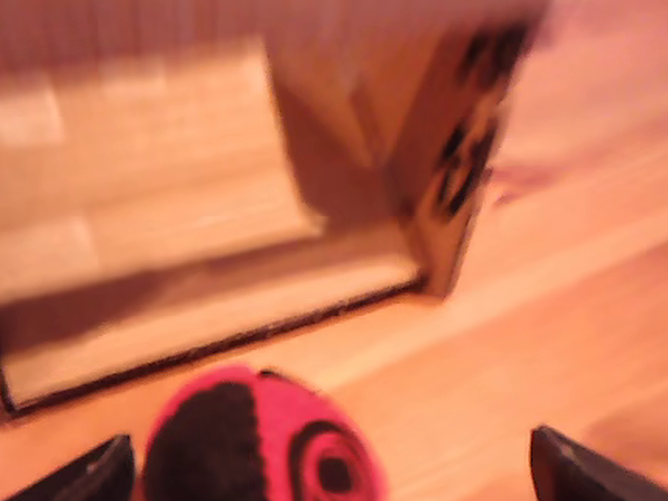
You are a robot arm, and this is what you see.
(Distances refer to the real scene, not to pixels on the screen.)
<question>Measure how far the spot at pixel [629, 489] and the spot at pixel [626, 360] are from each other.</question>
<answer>14.0 centimetres</answer>
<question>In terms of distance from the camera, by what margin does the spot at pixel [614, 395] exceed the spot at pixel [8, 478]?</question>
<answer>3.2 centimetres</answer>
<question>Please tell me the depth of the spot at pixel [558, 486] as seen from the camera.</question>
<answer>11.3 centimetres</answer>
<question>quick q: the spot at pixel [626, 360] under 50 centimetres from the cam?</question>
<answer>Yes</answer>
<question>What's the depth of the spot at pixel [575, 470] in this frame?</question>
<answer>10.8 centimetres</answer>
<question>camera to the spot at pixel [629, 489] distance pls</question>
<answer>10.0 centimetres</answer>
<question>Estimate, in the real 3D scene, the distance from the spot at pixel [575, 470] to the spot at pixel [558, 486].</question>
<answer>0.7 centimetres</answer>
